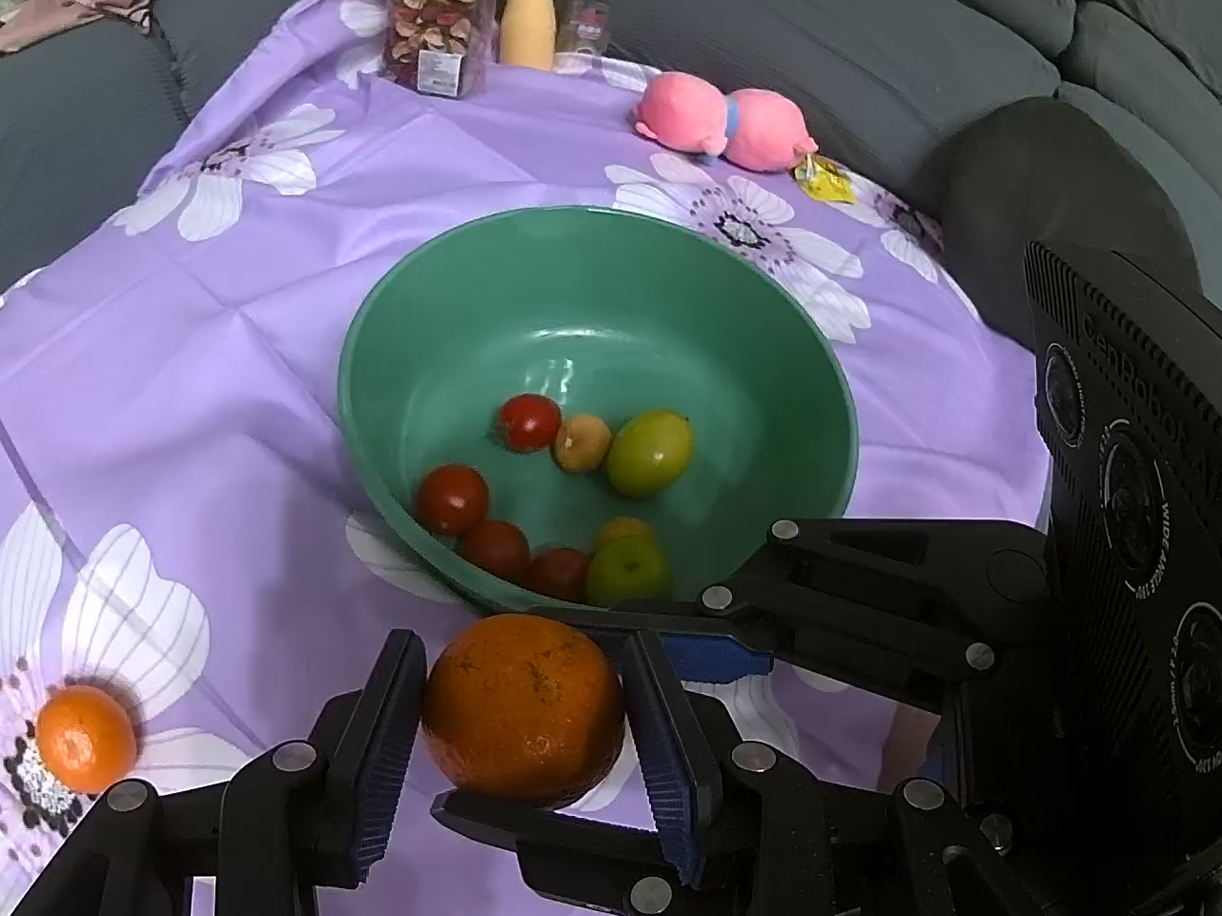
Find which of the yellow-green fruit located at 646,458 and the green bowl lies farther from the camera.
Answer:
the green bowl
What's the minimum gripper opening that fits around the yellow-green fruit located at 646,458?
Answer:
2 in
Report the depth value at the purple flowered cloth.
Answer:
9 in
